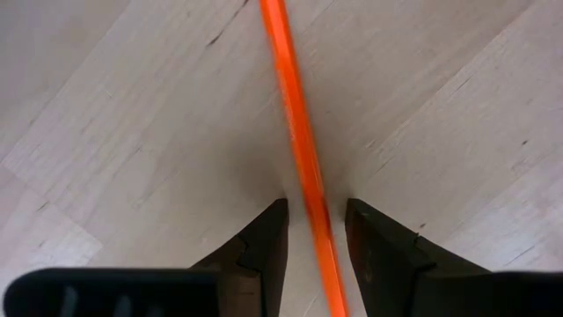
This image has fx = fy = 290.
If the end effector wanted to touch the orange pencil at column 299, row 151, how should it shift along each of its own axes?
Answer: 0.005 m left, 0.029 m up, 0.014 m back
